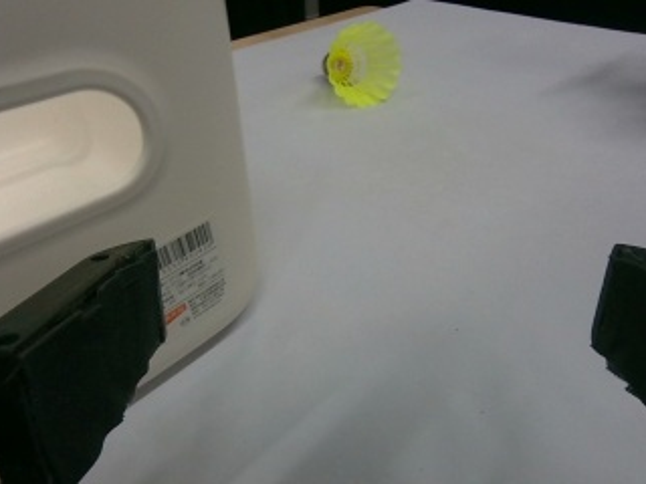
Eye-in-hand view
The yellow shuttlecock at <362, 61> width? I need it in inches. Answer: Just about 2.5 in.
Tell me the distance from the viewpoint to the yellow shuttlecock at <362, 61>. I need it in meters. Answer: That's 0.365 m.
